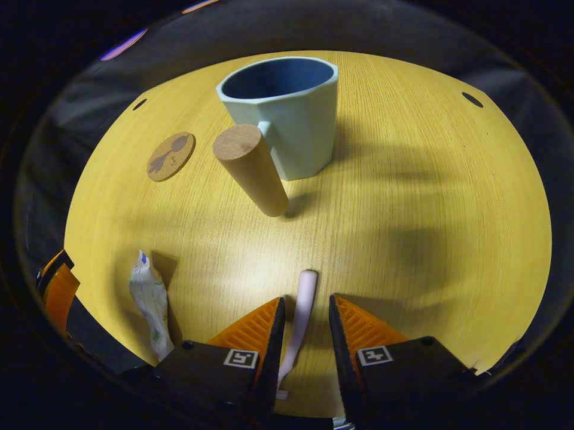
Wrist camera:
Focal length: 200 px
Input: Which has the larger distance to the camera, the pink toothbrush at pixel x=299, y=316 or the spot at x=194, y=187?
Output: spot at x=194, y=187
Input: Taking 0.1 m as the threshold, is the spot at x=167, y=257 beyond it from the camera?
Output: yes
